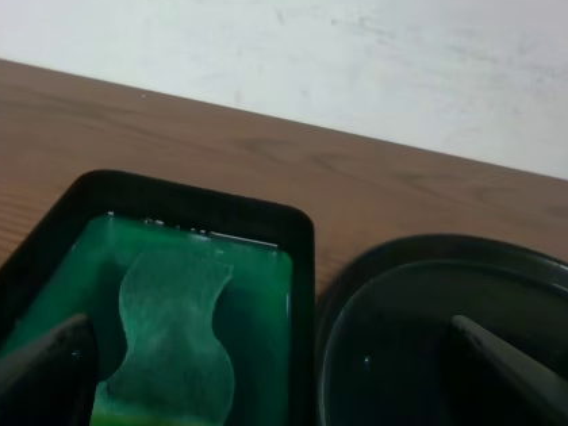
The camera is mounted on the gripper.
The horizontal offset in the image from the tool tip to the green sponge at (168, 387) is 2.0 inches left.
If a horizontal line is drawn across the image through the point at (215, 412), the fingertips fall above it.
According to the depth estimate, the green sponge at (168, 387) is 8.8 inches from the camera.
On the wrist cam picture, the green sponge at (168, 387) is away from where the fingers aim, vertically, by 4.8 inches down.
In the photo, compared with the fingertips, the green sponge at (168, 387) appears lower.
